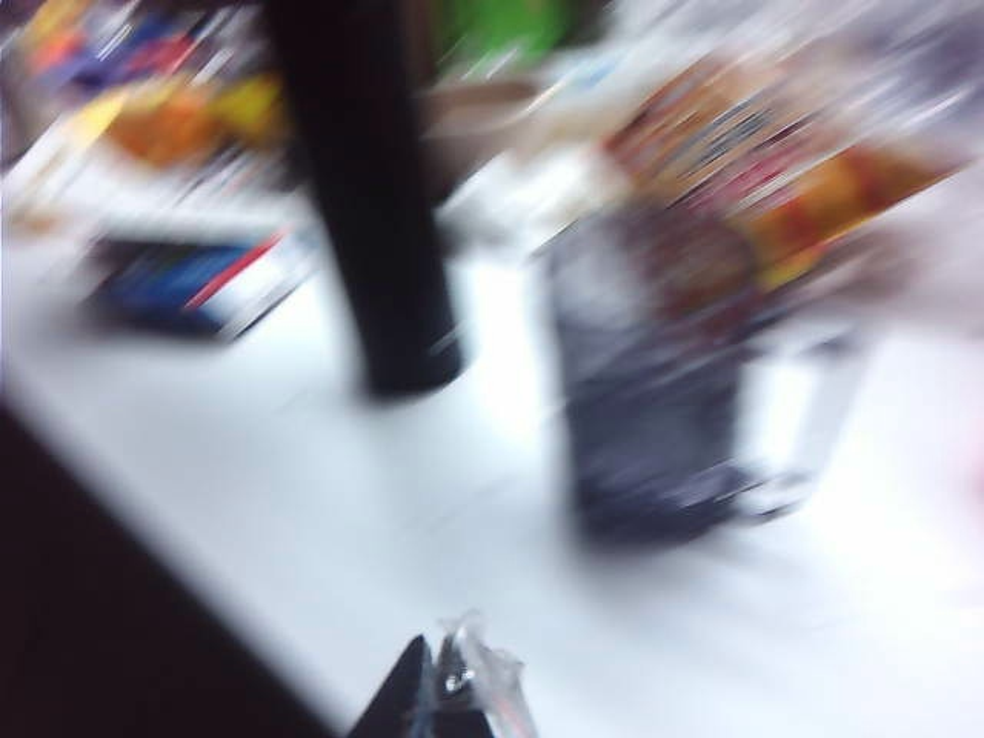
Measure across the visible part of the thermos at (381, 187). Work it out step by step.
True size ≈ 4.9 cm
Endpoints: (314, 203), (427, 177)
Size in the image = √((427 − 314)² + (203 − 177)²) = 116 px
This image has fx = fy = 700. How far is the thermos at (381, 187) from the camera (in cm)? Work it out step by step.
Depth = focal length × true size ÷ size in the image = 700 × 4.9 ÷ 116 = 29.6 cm
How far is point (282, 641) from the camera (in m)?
0.253
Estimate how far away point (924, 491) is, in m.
0.255
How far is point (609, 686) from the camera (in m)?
0.218
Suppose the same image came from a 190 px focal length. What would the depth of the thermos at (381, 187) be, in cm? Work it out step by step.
Depth = focal length × true size ÷ size in the image = 190 × 4.9 ÷ 116 = 8.0 cm
